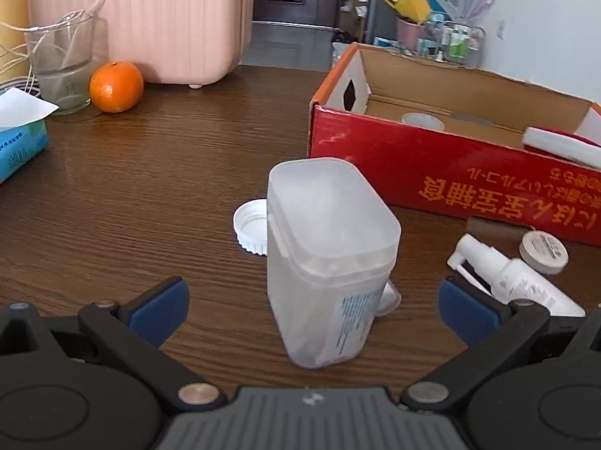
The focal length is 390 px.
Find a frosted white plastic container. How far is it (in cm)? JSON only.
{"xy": [333, 237], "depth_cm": 14.0}
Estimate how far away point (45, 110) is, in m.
0.279
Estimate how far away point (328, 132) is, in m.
0.274
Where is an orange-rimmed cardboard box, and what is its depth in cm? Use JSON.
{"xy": [473, 168], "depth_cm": 26.2}
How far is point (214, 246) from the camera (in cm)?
24.3
